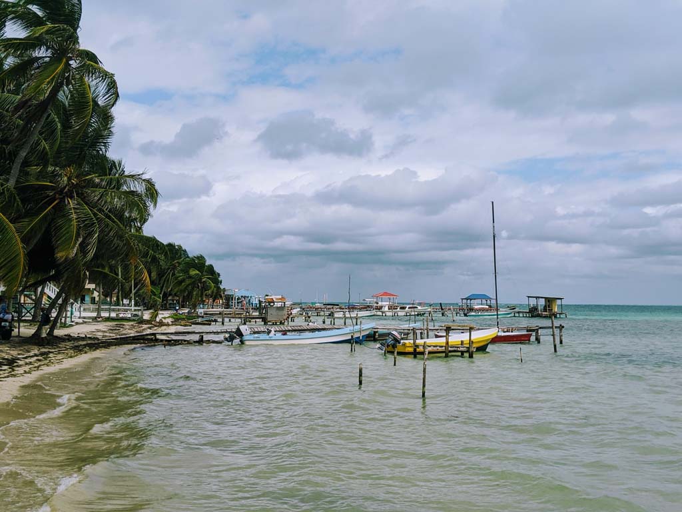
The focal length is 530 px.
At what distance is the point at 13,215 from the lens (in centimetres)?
1802

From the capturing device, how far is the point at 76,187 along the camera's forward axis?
20.9 meters

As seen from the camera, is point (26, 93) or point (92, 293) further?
point (92, 293)

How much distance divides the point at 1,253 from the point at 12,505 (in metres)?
9.37

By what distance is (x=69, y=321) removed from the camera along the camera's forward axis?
4162cm

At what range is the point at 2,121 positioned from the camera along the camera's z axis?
18391 mm

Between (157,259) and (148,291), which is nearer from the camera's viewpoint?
(148,291)

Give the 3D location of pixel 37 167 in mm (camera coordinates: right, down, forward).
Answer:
(-11867, -3478, 20578)

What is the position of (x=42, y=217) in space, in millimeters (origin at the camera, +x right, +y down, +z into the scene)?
(-10960, -1408, 19344)

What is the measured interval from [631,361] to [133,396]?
88.9 ft

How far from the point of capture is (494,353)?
111ft

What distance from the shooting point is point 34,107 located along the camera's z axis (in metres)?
17.8

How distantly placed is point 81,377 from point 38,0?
13232 mm

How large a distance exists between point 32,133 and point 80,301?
36540 millimetres

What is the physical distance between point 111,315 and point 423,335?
116ft

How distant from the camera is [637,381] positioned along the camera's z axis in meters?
22.7

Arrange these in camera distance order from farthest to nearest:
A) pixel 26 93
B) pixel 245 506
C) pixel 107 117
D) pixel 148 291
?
pixel 148 291 > pixel 107 117 > pixel 26 93 > pixel 245 506

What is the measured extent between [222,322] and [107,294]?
1826cm

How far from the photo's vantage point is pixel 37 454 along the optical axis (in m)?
9.88

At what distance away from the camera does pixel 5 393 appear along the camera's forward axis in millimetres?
14852

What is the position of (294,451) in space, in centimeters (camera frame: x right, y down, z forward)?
(-103, 428, 1157)

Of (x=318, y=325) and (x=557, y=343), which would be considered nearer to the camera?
(x=557, y=343)

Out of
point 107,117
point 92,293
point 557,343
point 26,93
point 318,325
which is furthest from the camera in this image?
point 92,293
